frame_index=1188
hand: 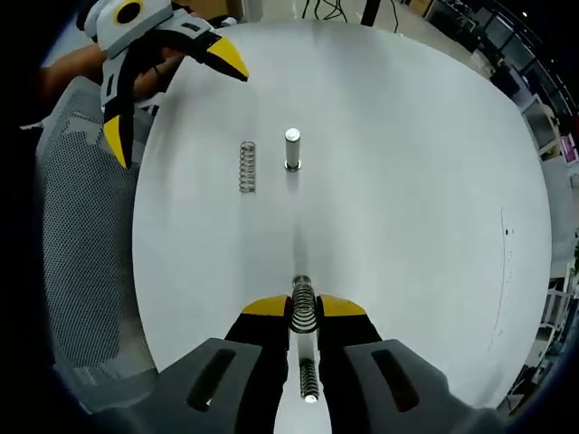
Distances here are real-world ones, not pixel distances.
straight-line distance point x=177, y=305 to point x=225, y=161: 16.6 centimetres
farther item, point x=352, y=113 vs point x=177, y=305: point x=352, y=113
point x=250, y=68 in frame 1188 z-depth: 21.7 centimetres
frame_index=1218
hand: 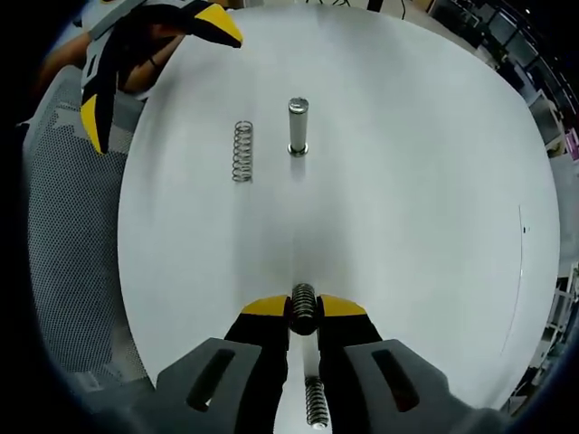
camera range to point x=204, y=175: 14.9 centimetres
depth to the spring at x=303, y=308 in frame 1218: 10.4 centimetres
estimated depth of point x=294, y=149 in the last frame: 14.8 centimetres
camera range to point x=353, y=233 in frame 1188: 17.7 centimetres
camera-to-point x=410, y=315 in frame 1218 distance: 13.0 centimetres
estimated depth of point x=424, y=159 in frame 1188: 19.5 centimetres
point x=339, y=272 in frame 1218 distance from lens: 13.7 centimetres
